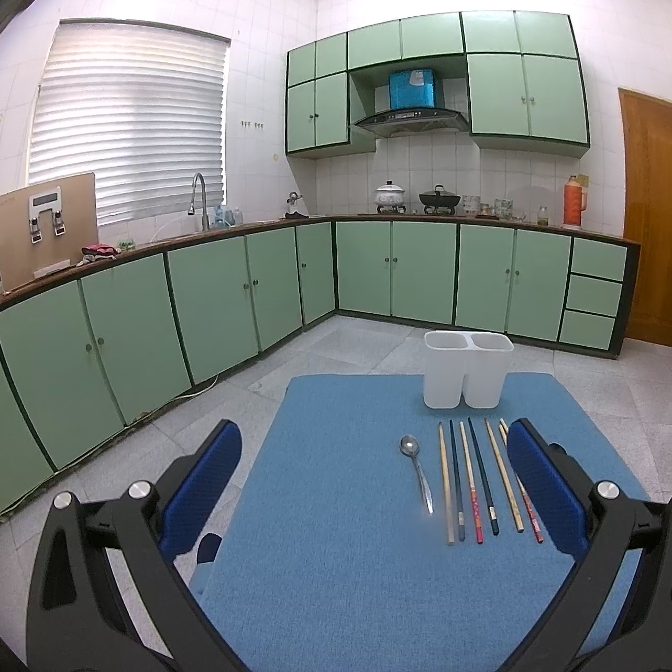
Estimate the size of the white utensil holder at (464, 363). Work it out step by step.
True size: about 13.0 cm
Edges: (467, 404), (469, 331)
Size in pixels = sqrt((469 - 467)^2 + (404 - 331)^2) = 73 px
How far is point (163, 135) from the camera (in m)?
1.38
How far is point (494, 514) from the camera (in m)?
0.33
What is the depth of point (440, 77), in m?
1.93
